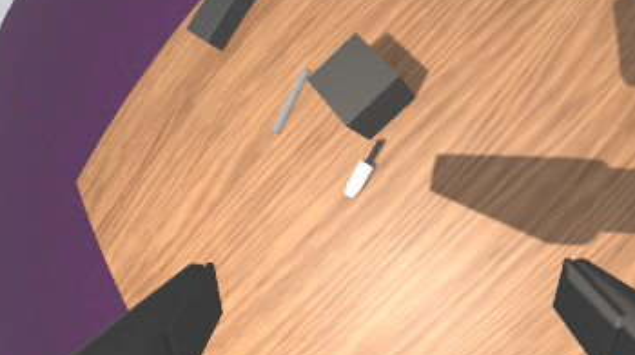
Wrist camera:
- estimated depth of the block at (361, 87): 23 cm
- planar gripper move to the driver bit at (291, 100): Left 6 cm, up 3 cm
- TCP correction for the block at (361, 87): Left 1 cm, up 5 cm
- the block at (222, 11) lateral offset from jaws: Left 13 cm
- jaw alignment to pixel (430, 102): Right 4 cm, up 4 cm
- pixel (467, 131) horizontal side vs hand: Right
